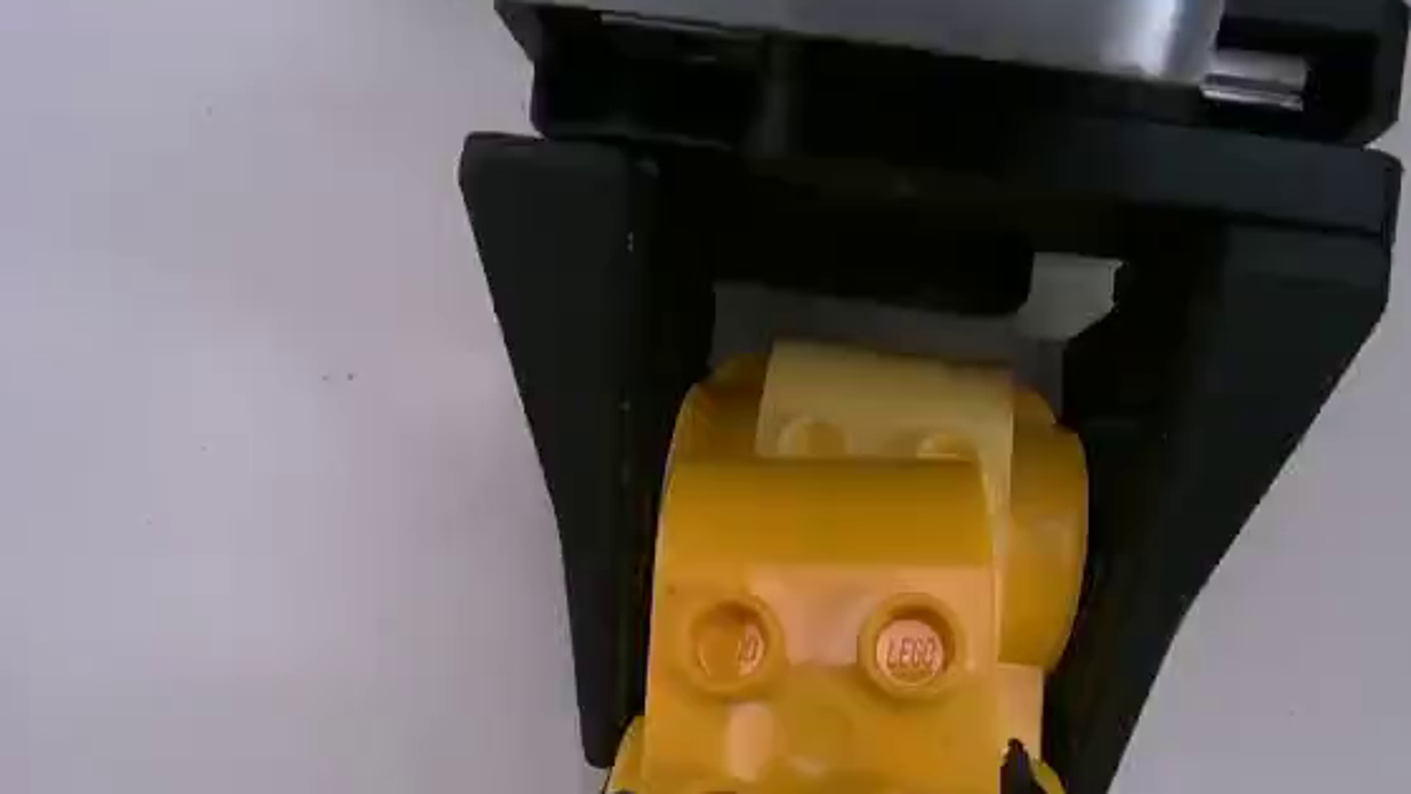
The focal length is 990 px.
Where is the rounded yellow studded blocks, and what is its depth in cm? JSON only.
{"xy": [822, 553], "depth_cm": 9.1}
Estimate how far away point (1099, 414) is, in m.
0.135
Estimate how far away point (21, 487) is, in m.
0.152
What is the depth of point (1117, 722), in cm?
12.0
